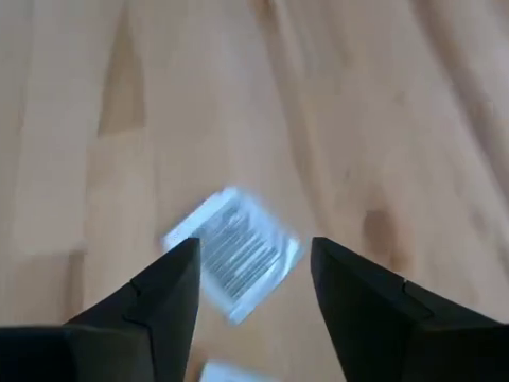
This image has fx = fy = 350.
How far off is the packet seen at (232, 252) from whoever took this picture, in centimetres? around 17.6 cm
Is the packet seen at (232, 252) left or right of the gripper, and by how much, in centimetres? 0.8 cm to the left
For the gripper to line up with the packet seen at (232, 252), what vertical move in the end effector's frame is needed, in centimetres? 3.5 cm down
